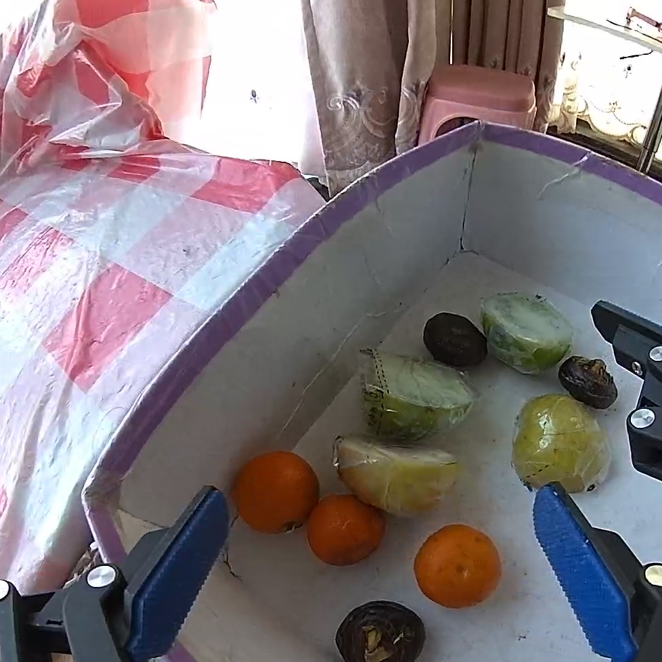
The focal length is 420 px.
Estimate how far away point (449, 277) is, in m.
0.31
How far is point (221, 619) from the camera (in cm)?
13.7
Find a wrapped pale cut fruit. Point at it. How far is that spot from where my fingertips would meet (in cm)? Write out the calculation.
Where the fingertips would meet: at (382, 488), depth ≈ 13.1 cm
Wrapped pale cut fruit: at (396, 473), depth ≈ 18.3 cm
Ahead = object depth - fingertip depth = 18.3 - 13.1 = 5.2 cm
Right of the fingertips ≈ 0.7 cm
Down from the fingertips ≈ 0.7 cm
Distance = √(ahead² + right² + down²) = √(5.2² + 0.7² + 0.7²) = 5.3 cm
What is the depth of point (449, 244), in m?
0.30
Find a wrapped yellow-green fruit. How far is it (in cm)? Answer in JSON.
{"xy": [561, 443], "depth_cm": 21.0}
